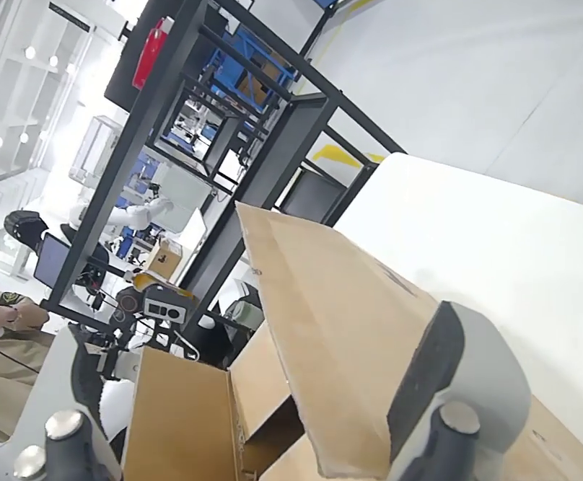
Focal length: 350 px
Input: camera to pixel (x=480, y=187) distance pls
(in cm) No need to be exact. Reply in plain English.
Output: Along the camera's viewing axis, pixel (x=480, y=187) is 48 centimetres out.
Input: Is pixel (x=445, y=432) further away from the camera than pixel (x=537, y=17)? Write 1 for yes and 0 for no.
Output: 0
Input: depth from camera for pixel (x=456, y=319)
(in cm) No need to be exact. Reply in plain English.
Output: Pixel (x=456, y=319) has a depth from the camera of 9 centimetres.
